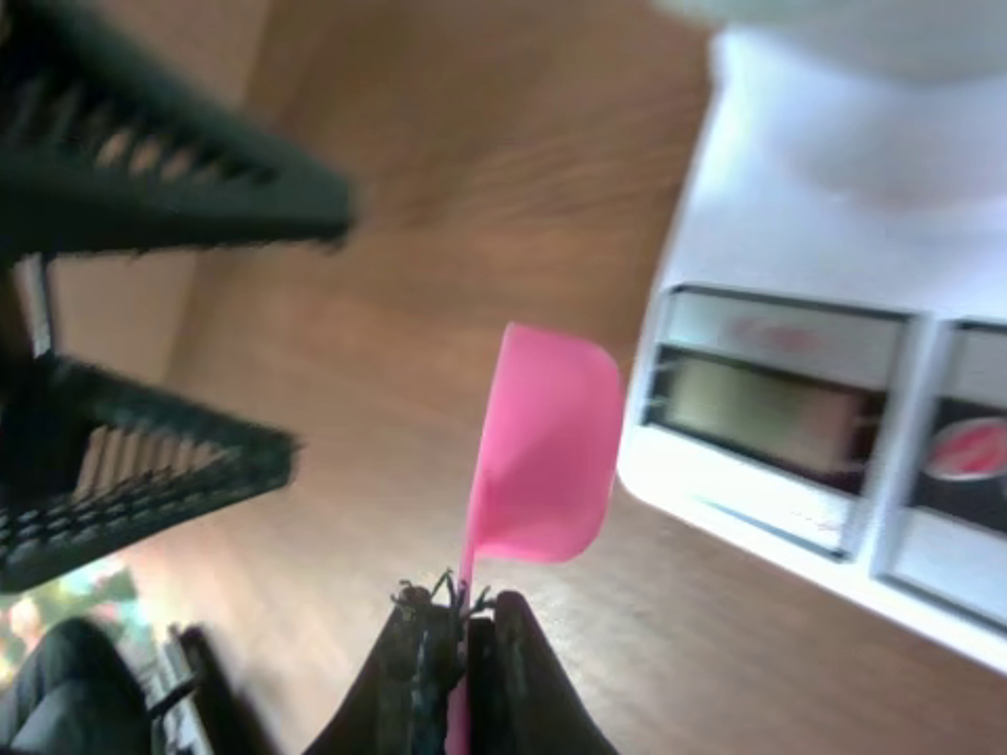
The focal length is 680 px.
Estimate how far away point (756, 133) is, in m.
0.169
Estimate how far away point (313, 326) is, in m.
0.468
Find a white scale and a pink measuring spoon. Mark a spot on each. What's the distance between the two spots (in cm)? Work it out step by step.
White scale: pixel (890, 405), depth: about 14.5 cm
Pink measuring spoon: pixel (554, 405), depth: about 11.9 cm
Difference in the image plane: about 7.5 cm
Depth difference = 14.5 - 11.9 = 2.6 cm
Distance = sqrt(difference in the image plane^2 + depth difference^2) = sqrt(7.5^2 + 2.6^2) = 7.9 cm
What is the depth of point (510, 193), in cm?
31.4
